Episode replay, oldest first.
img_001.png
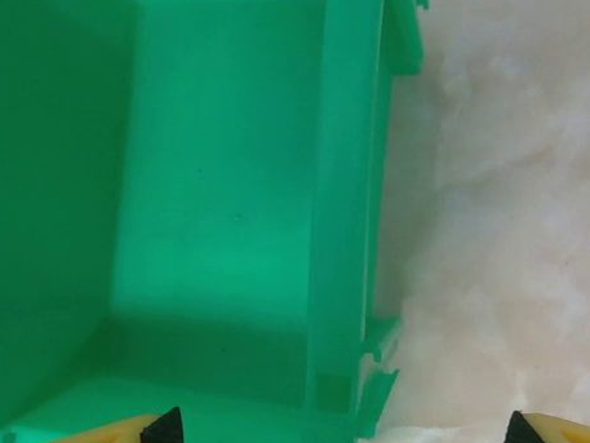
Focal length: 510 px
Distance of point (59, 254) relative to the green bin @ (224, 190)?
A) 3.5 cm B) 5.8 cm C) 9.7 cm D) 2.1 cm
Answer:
B)
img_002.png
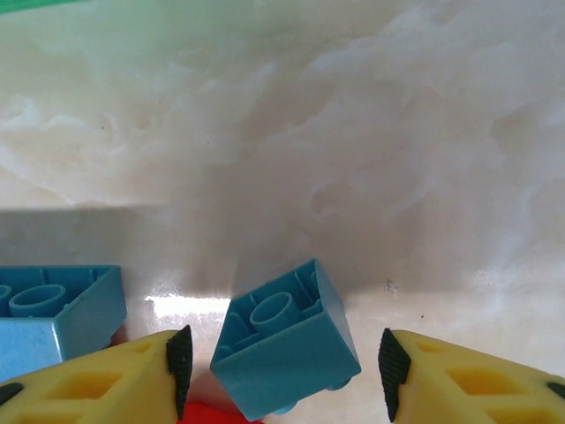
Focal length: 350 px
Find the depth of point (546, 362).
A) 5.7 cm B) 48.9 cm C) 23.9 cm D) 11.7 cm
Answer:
D)
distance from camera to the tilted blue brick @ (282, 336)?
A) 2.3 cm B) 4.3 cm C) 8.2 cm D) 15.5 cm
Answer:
C)
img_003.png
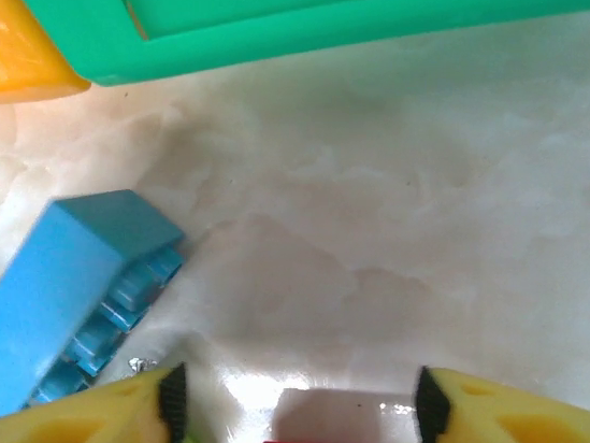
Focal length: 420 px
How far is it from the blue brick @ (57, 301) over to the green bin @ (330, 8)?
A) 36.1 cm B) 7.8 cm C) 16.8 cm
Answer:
B)
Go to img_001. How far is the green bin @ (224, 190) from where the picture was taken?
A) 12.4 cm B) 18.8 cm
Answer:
B)
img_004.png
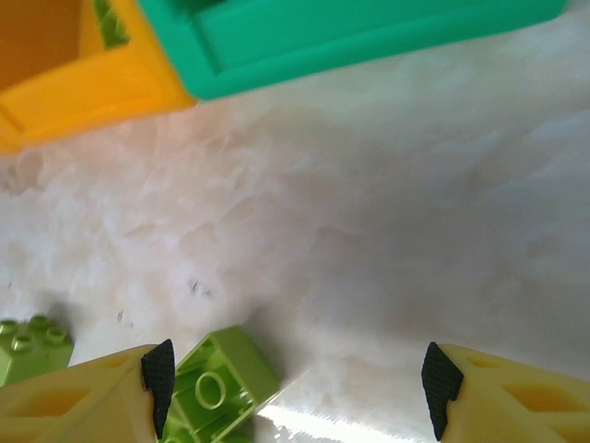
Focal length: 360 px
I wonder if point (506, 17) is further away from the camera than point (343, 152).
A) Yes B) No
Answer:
B)
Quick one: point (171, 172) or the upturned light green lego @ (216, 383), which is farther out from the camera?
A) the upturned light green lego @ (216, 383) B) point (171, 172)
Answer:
B)
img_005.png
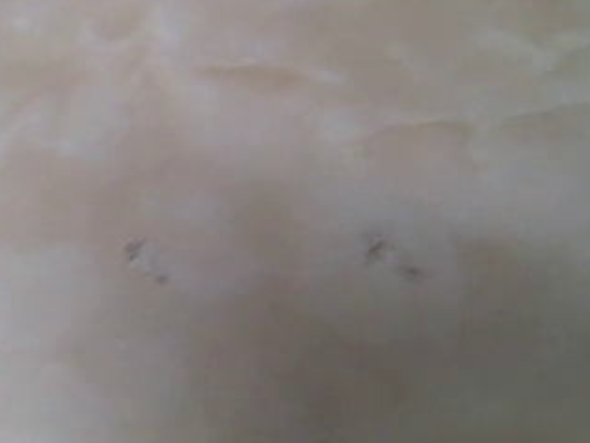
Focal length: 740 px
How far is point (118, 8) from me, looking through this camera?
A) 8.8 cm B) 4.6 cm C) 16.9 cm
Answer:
C)
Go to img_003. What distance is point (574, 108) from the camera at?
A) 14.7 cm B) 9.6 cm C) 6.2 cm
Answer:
B)
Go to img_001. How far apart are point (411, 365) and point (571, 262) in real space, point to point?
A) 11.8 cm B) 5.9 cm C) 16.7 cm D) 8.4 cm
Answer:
B)
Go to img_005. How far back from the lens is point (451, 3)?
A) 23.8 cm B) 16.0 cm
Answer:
B)
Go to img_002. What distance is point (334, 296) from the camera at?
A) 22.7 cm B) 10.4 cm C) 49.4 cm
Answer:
B)
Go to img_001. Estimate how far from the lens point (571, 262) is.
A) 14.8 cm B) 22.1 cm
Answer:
A)
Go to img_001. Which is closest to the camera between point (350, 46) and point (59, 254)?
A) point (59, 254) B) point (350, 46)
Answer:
B)
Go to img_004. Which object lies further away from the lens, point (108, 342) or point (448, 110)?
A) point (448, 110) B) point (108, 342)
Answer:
B)
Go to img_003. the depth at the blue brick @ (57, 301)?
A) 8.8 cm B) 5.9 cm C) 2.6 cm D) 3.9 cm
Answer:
A)
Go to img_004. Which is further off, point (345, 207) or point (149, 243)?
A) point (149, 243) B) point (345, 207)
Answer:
A)
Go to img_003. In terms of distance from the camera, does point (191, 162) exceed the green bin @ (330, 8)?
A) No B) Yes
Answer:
B)
